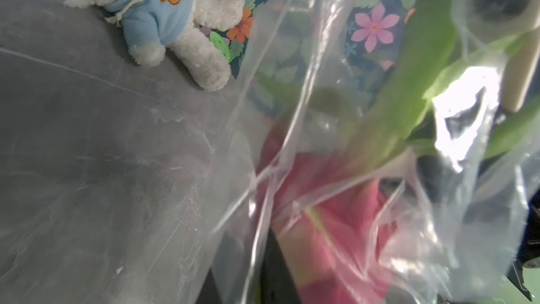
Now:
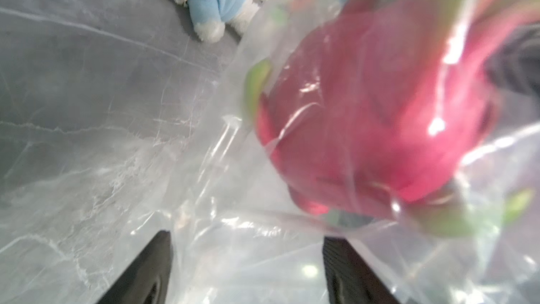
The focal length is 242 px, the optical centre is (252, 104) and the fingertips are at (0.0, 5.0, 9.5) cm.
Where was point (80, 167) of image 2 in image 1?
out of view
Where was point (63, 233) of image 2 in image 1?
out of view
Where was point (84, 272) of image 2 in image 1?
out of view
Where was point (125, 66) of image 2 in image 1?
[38, 92]
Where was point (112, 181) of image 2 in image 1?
[14, 247]
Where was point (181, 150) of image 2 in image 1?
[115, 191]
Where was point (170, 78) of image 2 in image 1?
[99, 106]
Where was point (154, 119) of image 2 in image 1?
[78, 156]
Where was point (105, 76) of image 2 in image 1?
[8, 105]
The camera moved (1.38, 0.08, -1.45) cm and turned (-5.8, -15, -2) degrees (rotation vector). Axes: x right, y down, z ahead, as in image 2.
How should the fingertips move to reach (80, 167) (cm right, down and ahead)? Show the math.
Same point in image 1: out of view, so can't triangulate
Depth ≈ 21.6 cm
Right of the camera ≈ -15.4 cm
Down from the camera ≈ 5.3 cm
From the fingertips = (right, down, depth) - fingertips = (-15.4, 5.3, 21.6) - (0.0, 5.0, 9.5) = (-15.4, 0.3, 12.1) cm
Is that point where the fingertips would close? no
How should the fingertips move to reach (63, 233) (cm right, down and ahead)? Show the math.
Same point in image 1: out of view, so can't triangulate
Depth ≈ 19.2 cm
Right of the camera ≈ -15.0 cm
Down from the camera ≈ 9.6 cm
From the fingertips = (right, down, depth) - fingertips = (-15.0, 9.6, 19.2) - (0.0, 5.0, 9.5) = (-15.0, 4.6, 9.7) cm
Is that point where the fingertips would close? no
